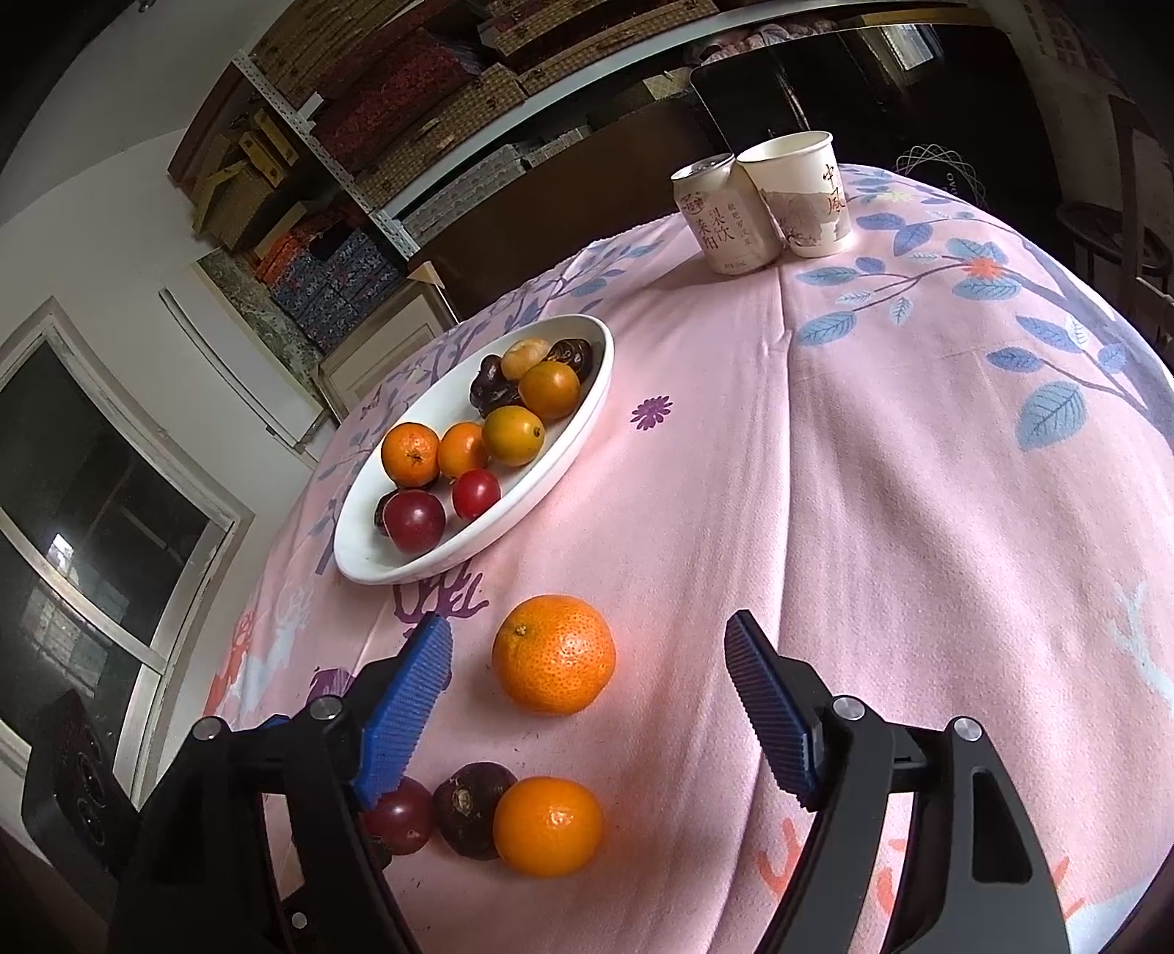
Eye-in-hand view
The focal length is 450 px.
To tow the big orange at (552, 647) over to the cup, which way should the robot drag it, left or right?
Right.

Panning a tight window horizontally from the big orange at (552, 647) toward the cup: is that a pan to the right or left?
Right.

Scanning upward from the bottom edge of the image, which of the big orange at (552, 647) or the cup do you hit first?
The big orange.

